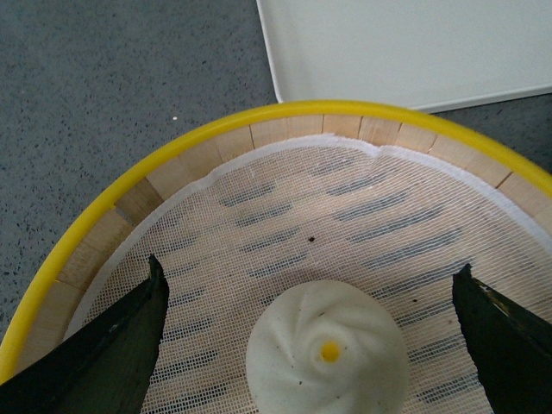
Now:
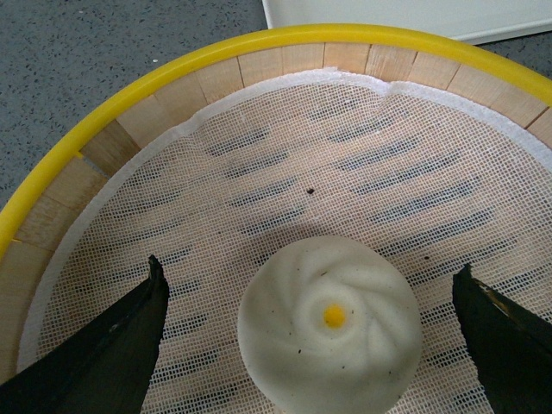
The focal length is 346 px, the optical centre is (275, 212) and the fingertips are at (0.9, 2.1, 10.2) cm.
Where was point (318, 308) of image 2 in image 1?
[317, 344]
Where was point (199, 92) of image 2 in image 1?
[216, 153]
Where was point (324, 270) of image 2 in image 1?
[322, 310]
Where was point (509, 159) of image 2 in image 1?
[485, 213]
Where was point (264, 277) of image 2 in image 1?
[270, 316]
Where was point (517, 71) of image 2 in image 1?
[484, 141]
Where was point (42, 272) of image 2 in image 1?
[75, 308]
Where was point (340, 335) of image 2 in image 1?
[335, 369]
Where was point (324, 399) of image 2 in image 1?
out of view
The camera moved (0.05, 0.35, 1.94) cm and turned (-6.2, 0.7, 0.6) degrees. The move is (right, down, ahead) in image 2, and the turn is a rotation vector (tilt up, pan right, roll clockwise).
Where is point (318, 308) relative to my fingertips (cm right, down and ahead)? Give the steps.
Match in image 1: (317, 344)
Lens distortion: small
Corrected for the turn = (317, 344) rotated by (6.2, -0.7, -0.6) degrees = (312, 302)
Disparity in x = 312 - 318 = -6 px, too small to triangulate
Depth ≈ 9.5 cm
Right of the camera = (x - centre x) × depth / focal length = (318 - 275) × 9.5 / 346 = 1.2 cm
Down from the camera = (y - centre y) × depth / focal length = (308 - 212) × 9.5 / 346 = 2.6 cm
From the fingertips = (right, down, depth) - fingertips = (1.2, 2.6, 9.5) - (0.9, 2.1, 10.2) = (0.3, 0.5, -0.7) cm
Would the fingertips close on that exact spot? yes
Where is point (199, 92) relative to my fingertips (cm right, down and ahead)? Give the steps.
Match in image 1: (216, 153)
Lens distortion: small
Corrected for the turn = (216, 153) rotated by (6.2, -0.7, -0.6) degrees = (209, 114)
Disparity in y = 114 - 92 = 22 px
Pixels from centre = 114 - 212 = -98 px
Depth = (focal length × move down - pixels from centre × move ahead) / disparity = (346 × 0.35 - (-98) × 1.94) / 22 = (121.1 - (-190.12)) / 22 = 311.22 / 22 = 14.1 cm
Right of the camera = (x - centre x) × depth / focal length = (199 - 275) × 14.1 / 346 = -3.1 cm
Down from the camera = (y - centre y) × depth / focal length = (92 - 212) × 14.1 / 346 = -4.9 cm
From the fingertips = (right, down, depth) - fingertips = (-3.1, -4.9, 14.1) - (0.9, 2.1, 10.2) = (-4.0, -7.0, 3.9) cm
Would the fingertips close on that exact spot? no
